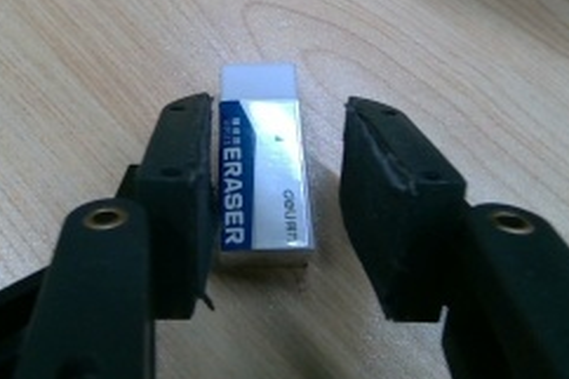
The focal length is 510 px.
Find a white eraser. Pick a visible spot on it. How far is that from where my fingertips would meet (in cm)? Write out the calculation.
Where the fingertips would meet: pixel (277, 152), depth ≈ 11.2 cm
White eraser: pixel (264, 163), depth ≈ 9.0 cm
Forward = object depth - fingertip depth = 9.0 - 11.2 = -2.2 cm
Right of the fingertips ≈ -0.4 cm
Down from the fingertips ≈ 0.1 cm
Straight-line distance = √(forward² + right² + down²) = √((-2.2)² + (-0.4)² + 0.1²) = 2.2 cm
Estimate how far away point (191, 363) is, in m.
0.094
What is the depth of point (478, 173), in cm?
11.3
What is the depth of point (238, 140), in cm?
9.2
